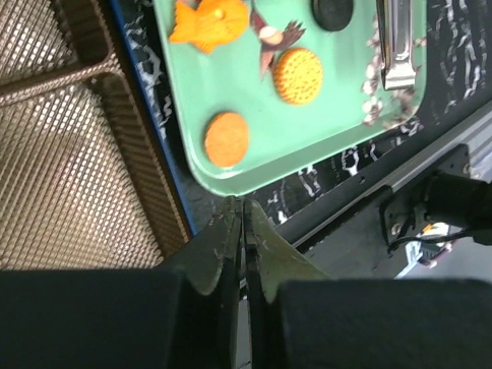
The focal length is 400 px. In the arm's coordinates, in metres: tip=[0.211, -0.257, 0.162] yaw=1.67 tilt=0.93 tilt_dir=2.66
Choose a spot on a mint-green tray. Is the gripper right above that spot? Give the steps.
Mint-green tray: pixel (292, 136)
Where the gripper would land: (144, 168)
Offset right in the image ≈ 0.159 m
Offset up in the image ≈ 0.007 m
Image right, in the arm's axes = (cos(yaw), sin(yaw)) = (cos(1.67), sin(1.67)) = (-0.099, 0.995)
Image up, in the arm's axes = (-sin(yaw), cos(yaw)) = (-0.995, -0.099)
Move = offset right × image right + offset up × image up = 0.159 × (-0.099, 0.995) + 0.007 × (-0.995, -0.099) = (-0.023, 0.158) m
New position = tip + move = (0.211, -0.257) + (-0.023, 0.158) = (0.188, -0.099) m
Length of the move = √((-0.023)² + 0.158²) = 0.160 m
Lined up (within 0.02 m)? 0.160 ≥ 0.02, so no
